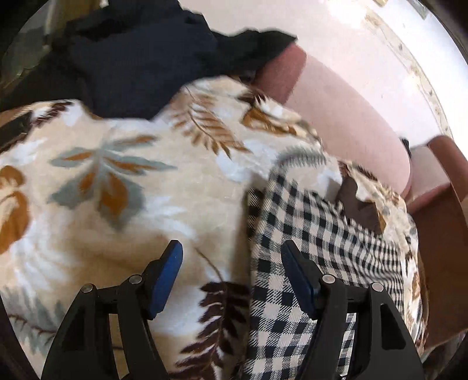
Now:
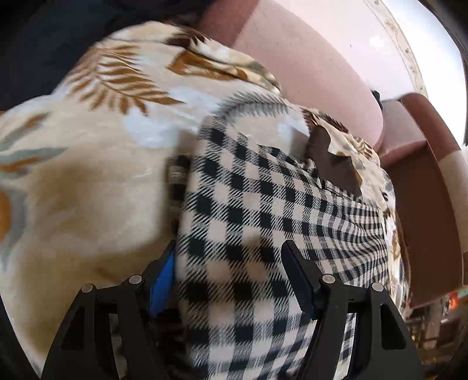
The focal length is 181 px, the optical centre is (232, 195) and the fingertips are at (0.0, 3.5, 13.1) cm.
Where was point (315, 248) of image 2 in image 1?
[337, 262]
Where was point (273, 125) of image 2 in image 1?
[314, 174]
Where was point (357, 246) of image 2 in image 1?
[374, 274]
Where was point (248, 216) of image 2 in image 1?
[295, 232]
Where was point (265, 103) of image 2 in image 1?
[309, 157]
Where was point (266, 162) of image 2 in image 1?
[308, 200]
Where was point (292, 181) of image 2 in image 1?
[324, 214]
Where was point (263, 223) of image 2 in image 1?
[304, 238]
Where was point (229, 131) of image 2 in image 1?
[287, 177]
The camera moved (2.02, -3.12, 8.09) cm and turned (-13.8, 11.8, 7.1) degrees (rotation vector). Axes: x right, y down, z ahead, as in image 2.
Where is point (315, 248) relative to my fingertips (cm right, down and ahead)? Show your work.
Match in image 1: (337, 262)
Lens distortion: too large to triangulate
Depth by eye ~ 16.2 cm
Right of the camera ~ 8.3 cm
Down from the camera ~ 5.3 cm
From the fingertips = (right, down, depth) - fingertips = (8.3, 5.3, 16.2) - (0.0, 3.5, 13.1) = (8.3, 1.8, 3.1) cm
Is that point where the fingertips would close? no
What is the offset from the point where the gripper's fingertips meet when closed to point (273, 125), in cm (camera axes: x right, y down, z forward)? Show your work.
Match in image 1: (314, 174)
Lens distortion: small
Corrected for the turn = (314, 174) rotated by (13.8, -11.8, -7.1) degrees = (270, 123)
Parallax in x = 270 - 273 = -3 px, too small to triangulate
Depth by eye ~ 27.2 cm
Right of the camera ~ 6.5 cm
Down from the camera ~ -11.4 cm
From the fingertips = (right, down, depth) - fingertips = (6.5, -11.4, 27.2) - (0.0, 3.5, 13.1) = (6.5, -14.9, 14.1) cm
Is that point where the fingertips would close? no
